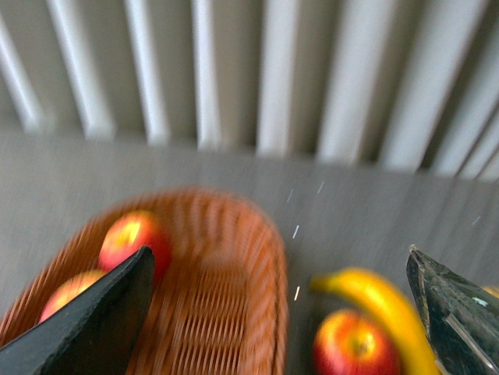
Q: Which direction, as seen by the camera, would carry the banana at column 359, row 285 toward the red apple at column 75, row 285 rather than away from it: right or left?
a. right
b. left
A: b
Q: Suppose the red apple was accidentally set down in the banana's spot. To return it, should it go left or right in this view?
a. left
b. right
A: a
